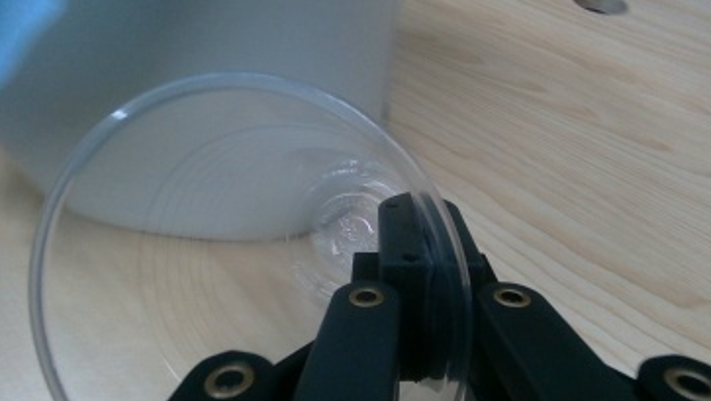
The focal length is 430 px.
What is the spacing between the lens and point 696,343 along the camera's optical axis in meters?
0.176

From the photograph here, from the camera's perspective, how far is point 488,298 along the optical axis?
0.241ft

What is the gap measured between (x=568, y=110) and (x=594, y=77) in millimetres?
51

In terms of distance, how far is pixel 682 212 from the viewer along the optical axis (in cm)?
22.2

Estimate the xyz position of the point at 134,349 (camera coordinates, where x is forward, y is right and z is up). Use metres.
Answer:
(0.166, -0.086, -0.058)

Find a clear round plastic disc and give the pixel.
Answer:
(200, 231)

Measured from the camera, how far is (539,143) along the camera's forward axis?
0.257 metres

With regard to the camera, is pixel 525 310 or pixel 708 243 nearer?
pixel 525 310

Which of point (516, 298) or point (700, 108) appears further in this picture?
point (700, 108)

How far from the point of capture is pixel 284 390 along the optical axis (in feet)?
0.204

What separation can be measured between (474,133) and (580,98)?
8.9 centimetres

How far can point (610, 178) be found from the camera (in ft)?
0.781

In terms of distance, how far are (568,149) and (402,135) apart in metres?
0.101

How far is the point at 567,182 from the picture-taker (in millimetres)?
235

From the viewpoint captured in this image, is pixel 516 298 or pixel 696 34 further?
pixel 696 34

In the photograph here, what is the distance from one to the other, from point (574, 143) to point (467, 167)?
7.4cm

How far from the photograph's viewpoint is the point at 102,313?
0.173m

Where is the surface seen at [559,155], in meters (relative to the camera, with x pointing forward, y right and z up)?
(0.250, 0.122, 0.027)
